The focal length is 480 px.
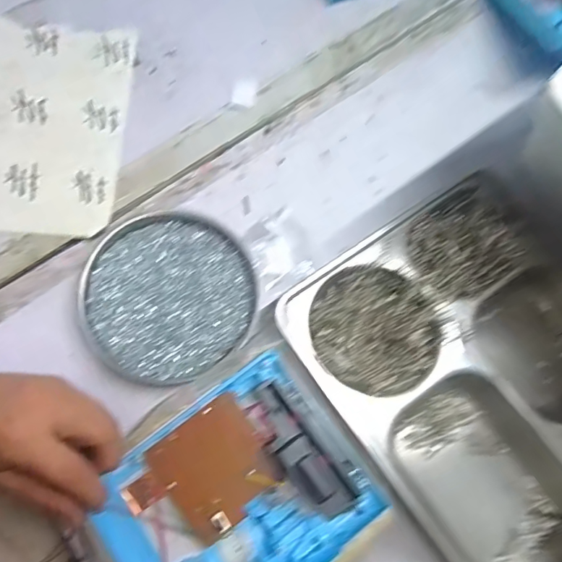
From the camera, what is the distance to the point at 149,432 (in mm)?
322

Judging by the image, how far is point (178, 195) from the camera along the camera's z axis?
1.380 ft

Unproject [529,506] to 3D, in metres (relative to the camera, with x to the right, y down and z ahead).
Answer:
(0.182, 0.167, 0.370)

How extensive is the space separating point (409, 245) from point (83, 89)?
316 millimetres

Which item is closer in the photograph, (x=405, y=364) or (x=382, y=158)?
(x=405, y=364)

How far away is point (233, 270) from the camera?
394 mm

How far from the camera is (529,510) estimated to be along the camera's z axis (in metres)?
0.369

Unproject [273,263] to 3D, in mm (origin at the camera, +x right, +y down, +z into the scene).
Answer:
(-8, -14, 404)

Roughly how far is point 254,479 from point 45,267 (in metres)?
0.238

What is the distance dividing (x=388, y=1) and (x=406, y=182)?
7.45 inches

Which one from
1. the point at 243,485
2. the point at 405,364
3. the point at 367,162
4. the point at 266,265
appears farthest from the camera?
the point at 367,162

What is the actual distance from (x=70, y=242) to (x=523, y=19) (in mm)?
470

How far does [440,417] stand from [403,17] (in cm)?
37.6

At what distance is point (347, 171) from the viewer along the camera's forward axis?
443mm

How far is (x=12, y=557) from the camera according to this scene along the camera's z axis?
13.96 inches

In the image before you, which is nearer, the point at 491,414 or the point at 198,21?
the point at 491,414

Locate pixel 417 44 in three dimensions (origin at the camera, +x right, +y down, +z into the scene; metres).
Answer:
(0.128, -0.225, 0.490)

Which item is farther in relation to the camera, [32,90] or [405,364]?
[32,90]

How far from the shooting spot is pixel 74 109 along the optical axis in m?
0.425

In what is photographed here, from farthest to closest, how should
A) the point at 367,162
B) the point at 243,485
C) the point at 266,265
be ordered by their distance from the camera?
1. the point at 367,162
2. the point at 266,265
3. the point at 243,485

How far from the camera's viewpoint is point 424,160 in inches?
17.89

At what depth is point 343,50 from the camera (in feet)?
1.560

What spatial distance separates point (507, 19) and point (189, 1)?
1.002 feet
